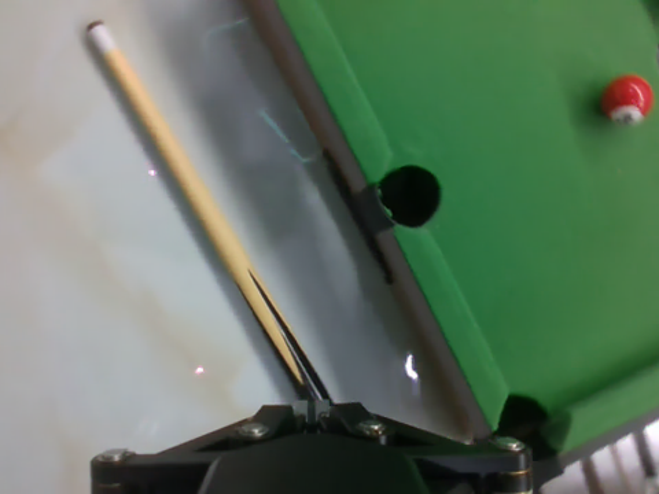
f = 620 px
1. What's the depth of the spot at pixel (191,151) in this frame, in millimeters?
388 mm
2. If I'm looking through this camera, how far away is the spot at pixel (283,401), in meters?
0.41 m
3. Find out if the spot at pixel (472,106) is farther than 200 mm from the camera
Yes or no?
yes
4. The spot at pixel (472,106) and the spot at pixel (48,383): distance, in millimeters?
311 mm
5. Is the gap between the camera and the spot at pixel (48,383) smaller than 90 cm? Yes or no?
yes
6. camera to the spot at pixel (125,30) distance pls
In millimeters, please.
379 mm
